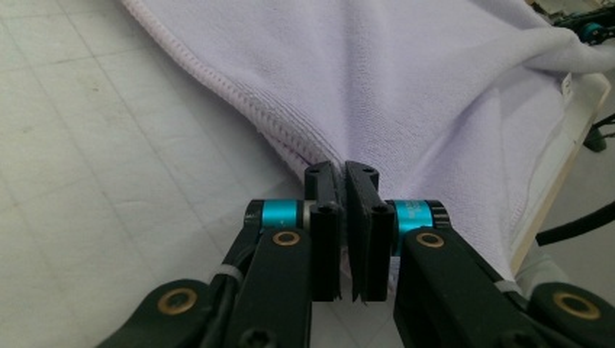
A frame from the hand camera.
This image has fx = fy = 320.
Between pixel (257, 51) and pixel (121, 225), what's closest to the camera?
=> pixel (121, 225)
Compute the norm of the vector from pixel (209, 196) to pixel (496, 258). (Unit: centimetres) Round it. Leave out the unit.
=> 11
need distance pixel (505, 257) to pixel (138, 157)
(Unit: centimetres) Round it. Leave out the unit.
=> 15
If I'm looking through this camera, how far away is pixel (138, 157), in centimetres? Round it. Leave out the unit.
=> 11
